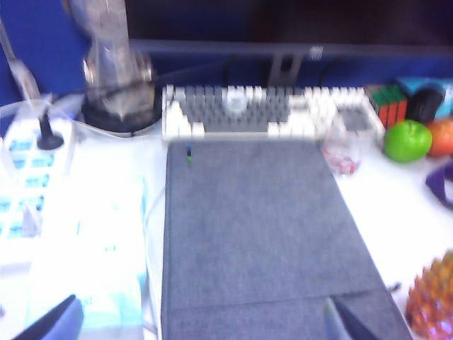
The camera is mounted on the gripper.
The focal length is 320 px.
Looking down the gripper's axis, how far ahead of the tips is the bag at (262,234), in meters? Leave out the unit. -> 0.282
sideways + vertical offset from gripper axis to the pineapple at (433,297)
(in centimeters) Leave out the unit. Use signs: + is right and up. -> [22.5, -21.0]
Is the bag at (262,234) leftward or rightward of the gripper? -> right
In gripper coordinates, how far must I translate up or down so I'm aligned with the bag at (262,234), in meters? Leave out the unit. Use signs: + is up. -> -0.212
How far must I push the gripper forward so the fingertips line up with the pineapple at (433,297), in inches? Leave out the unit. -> 7.0
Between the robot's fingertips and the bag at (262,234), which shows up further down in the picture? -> the robot's fingertips
